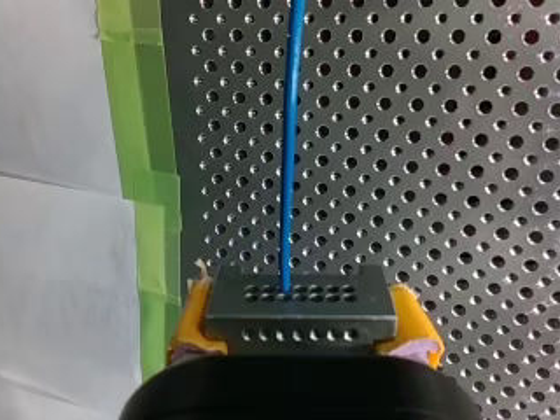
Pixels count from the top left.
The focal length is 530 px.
What depth would a depth sensor at the camera report for the surface at column 529, row 322, in inches? Roughly is fine. Format: JSON
Answer:
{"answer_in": 14}
Can you tell how far the surface at column 483, row 345 is from the camera, in inches? Roughly is fine. Format: JSON
Answer:
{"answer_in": 15}
How far back from the lens is the surface at column 147, row 268, in inches? Roughly is fine. Format: JSON
Answer:
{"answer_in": 17}
camera to the surface at column 158, row 79 distance pls
Use inches. Roughly is fine. Format: JSON
Answer:
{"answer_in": 15}
I need the actual distance from the surface at column 457, row 151 to the surface at column 258, row 121, not the on-screen one. Use inches. Roughly is fine. Format: JSON
Answer:
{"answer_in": 5}
Distance from the surface at column 483, row 345 to the surface at column 158, row 79, in inches? Roughly is fine. Format: JSON
Answer:
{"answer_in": 12}
Let me know whether the surface at column 258, row 121 is farther from the camera than 34 inches. Format: JSON
Answer:
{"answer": false}
Is the surface at column 345, row 49 in excess of 9.1 inches from the lens? Format: JSON
Answer:
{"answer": true}
